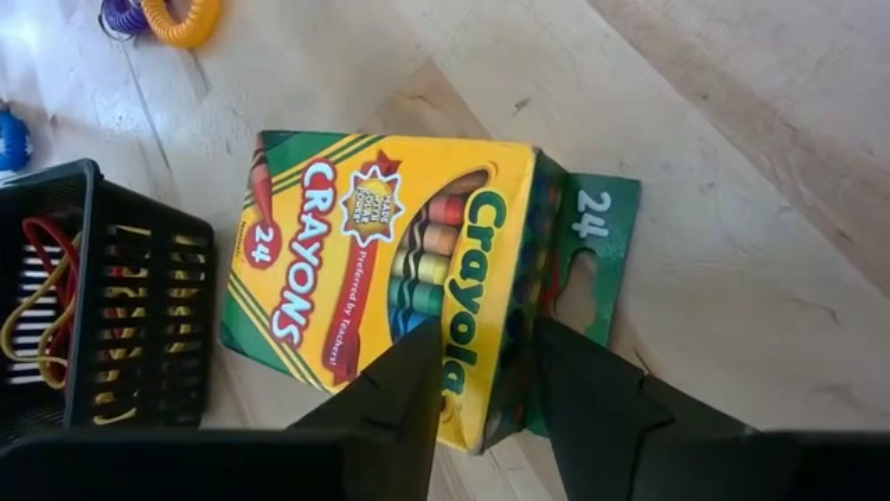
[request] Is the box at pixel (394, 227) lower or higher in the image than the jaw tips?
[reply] higher
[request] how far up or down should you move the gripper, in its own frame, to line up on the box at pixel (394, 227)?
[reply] up: 0.9 in
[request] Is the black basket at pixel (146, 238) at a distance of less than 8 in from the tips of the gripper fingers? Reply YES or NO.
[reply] YES
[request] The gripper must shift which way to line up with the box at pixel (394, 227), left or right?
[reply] left
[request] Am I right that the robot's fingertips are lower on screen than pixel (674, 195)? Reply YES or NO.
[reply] YES
